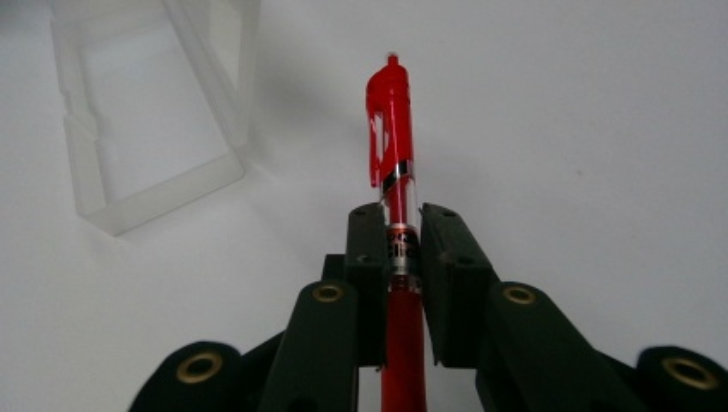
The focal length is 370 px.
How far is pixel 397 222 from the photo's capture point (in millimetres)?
105

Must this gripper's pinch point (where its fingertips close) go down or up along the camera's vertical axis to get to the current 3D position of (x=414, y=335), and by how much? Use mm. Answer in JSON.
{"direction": "down", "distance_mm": 24}

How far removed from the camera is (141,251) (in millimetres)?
171

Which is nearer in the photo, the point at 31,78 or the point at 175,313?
the point at 175,313

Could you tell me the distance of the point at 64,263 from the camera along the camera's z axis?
171 millimetres

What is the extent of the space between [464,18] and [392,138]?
0.168m

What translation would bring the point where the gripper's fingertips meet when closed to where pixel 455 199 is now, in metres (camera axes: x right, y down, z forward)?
(0.034, -0.009, 0.060)

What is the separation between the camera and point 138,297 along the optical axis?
159 mm

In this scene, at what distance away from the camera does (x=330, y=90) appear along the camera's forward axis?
0.218m

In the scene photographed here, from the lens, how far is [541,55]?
0.220 meters

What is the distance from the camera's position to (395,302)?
0.090m

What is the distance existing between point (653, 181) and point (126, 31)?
33.9cm

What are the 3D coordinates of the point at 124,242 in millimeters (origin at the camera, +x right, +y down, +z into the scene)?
(-112, 17, 174)

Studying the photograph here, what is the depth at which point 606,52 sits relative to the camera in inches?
8.58

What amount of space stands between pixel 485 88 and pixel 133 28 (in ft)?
0.824

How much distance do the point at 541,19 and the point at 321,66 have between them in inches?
5.69

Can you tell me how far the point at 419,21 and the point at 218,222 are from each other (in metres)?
0.182

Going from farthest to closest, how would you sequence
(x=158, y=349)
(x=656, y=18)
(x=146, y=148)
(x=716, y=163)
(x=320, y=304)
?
(x=656, y=18) → (x=146, y=148) → (x=716, y=163) → (x=158, y=349) → (x=320, y=304)

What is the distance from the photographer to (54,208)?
188 millimetres

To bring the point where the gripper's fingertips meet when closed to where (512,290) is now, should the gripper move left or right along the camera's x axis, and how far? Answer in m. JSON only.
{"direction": "right", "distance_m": 0.019}

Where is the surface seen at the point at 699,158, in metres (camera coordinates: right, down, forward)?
(0.159, -0.022, 0.175)

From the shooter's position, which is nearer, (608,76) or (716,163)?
(716,163)

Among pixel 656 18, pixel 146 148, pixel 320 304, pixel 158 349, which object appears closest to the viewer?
pixel 320 304

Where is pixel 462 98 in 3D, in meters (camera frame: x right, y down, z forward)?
(0.055, -0.059, 0.207)

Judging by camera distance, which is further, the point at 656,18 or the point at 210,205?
the point at 656,18

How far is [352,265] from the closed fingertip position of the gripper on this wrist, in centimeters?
4.2

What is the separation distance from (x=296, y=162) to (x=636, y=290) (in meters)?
0.159
